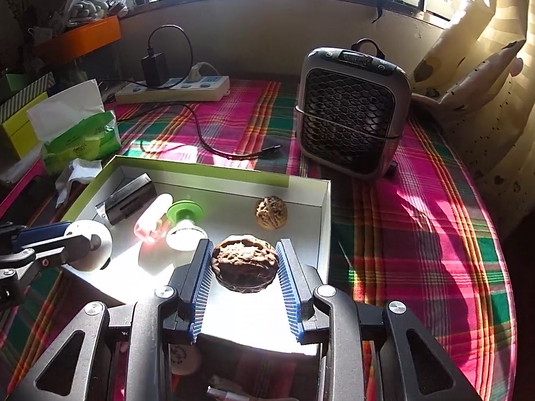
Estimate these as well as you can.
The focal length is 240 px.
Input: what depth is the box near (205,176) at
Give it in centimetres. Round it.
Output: It's roughly 24 cm from the lens.
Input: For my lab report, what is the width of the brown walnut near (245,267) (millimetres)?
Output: Around 32 mm, I'd say.
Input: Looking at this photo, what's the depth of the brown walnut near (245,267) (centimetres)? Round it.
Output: The brown walnut near (245,267) sits about 10 cm away.
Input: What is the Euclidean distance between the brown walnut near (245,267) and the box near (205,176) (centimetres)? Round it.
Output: They're about 15 cm apart.
